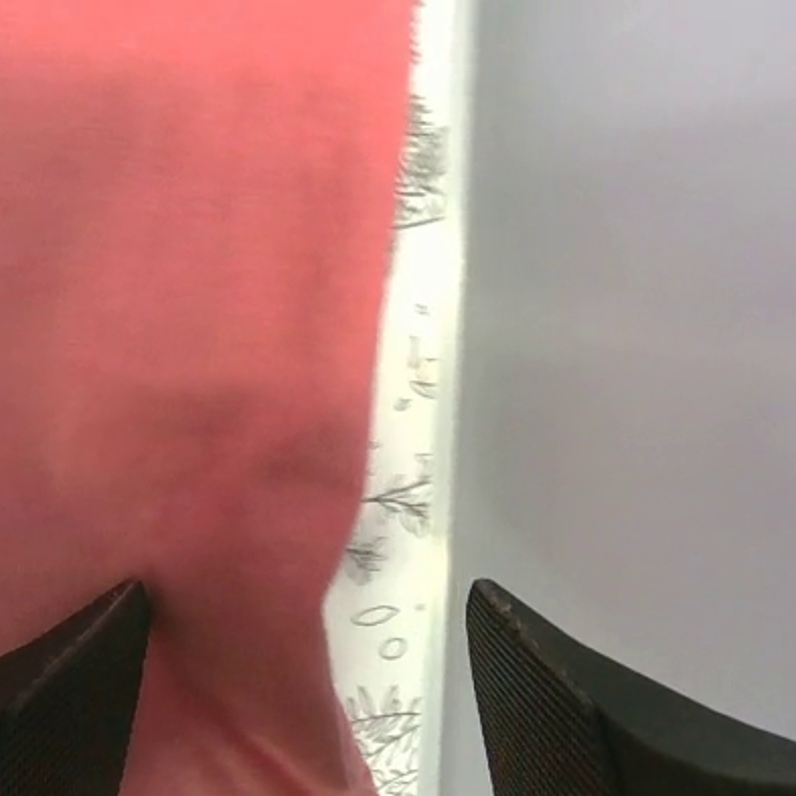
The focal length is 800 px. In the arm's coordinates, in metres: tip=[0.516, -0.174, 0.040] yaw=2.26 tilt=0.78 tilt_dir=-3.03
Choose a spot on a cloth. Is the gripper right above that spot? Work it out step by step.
Cloth: pixel (25, 272)
Going straight down, the gripper lands at: (279, 579)
Offset right in the image ≈ -0.043 m
Offset up in the image ≈ 0.058 m
Image right, in the arm's axes = (cos(yaw), sin(yaw)) = (cos(2.26), sin(2.26)) = (-0.636, 0.772)
Image up, in the arm's axes = (-sin(yaw), cos(yaw)) = (-0.772, -0.636)
Move = offset right · image right + offset up · image up = -0.043 · (-0.636, 0.772) + 0.058 · (-0.772, -0.636) = (-0.017, -0.070) m
New position = tip + move = (0.516, -0.174) + (-0.017, -0.070) = (0.499, -0.244) m
Distance to move = √((-0.017)² + (-0.070)²) = 0.072 m
Lined up (within 0.02 m)? 0.072 ≥ 0.02, so no
